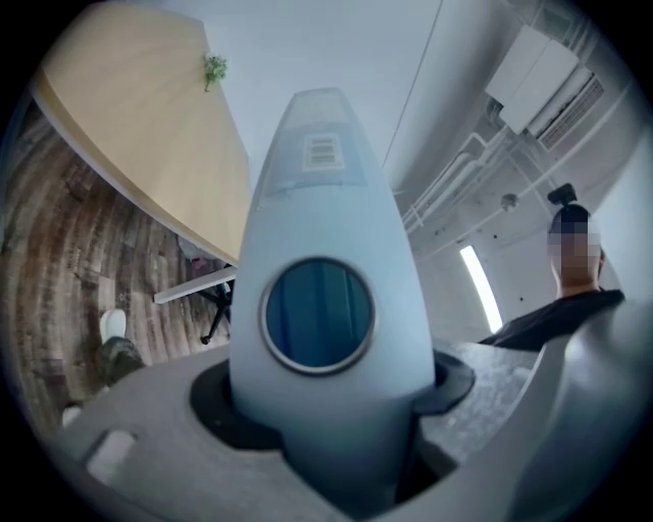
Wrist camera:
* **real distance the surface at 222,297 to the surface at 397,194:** 3.07 m.
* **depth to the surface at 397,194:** 2.59 m.
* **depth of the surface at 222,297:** 1.35 m.
